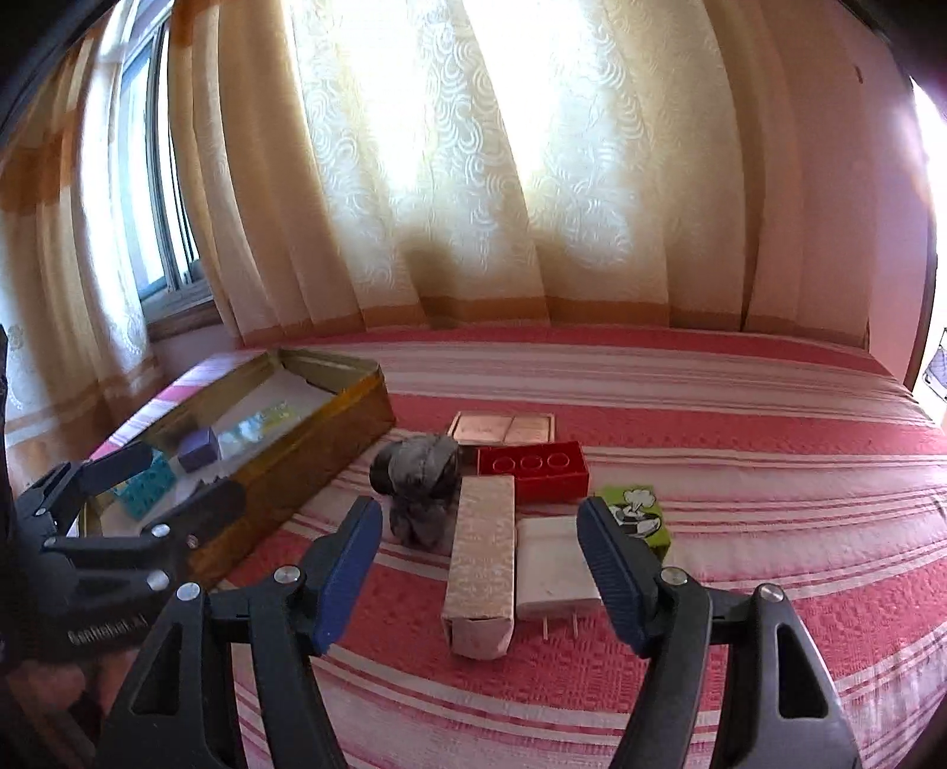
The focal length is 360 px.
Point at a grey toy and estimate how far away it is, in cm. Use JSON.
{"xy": [415, 471], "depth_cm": 17.6}
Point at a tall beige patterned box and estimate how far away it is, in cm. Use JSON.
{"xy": [481, 580], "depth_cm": 12.6}
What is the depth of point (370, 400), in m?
0.268
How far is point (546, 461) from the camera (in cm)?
21.4
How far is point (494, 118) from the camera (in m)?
0.294
